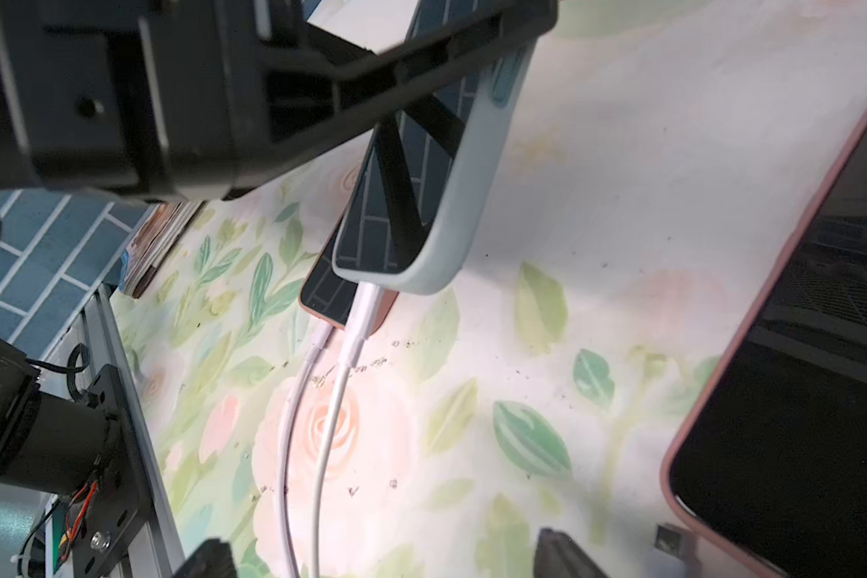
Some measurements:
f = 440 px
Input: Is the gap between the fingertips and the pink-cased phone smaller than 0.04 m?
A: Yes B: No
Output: B: No
